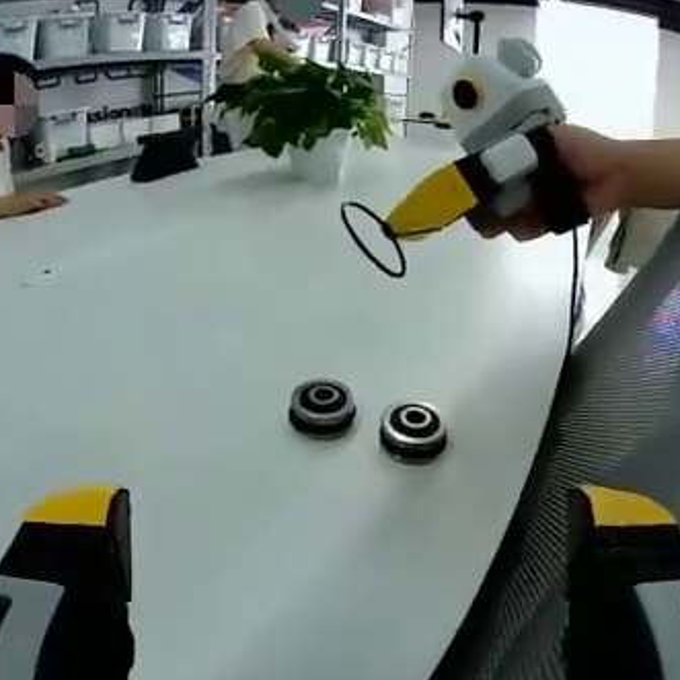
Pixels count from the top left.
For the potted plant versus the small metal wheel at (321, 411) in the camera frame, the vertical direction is up.
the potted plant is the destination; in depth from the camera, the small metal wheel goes farther
